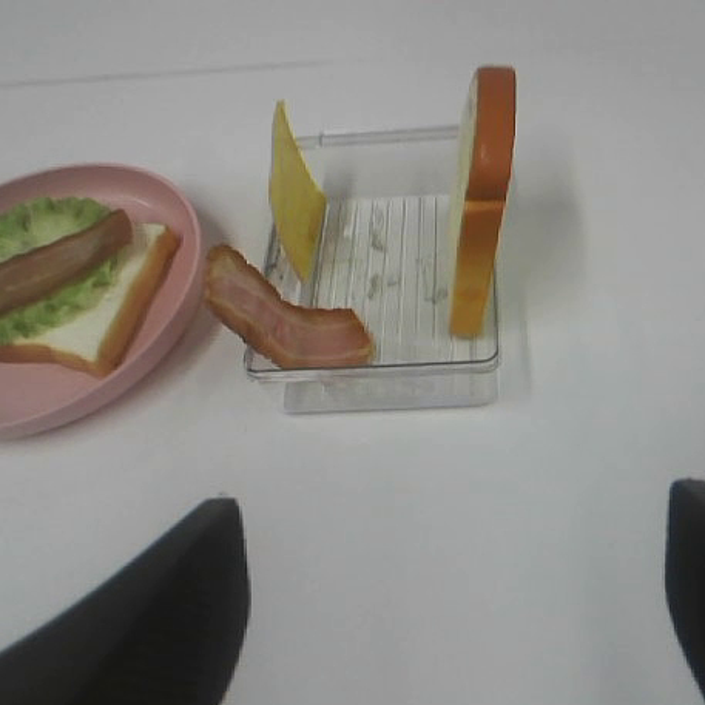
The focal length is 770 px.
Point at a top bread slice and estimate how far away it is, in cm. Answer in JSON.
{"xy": [486, 134], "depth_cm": 36.0}
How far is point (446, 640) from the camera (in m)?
0.350
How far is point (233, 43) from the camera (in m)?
0.652
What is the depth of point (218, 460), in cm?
41.7
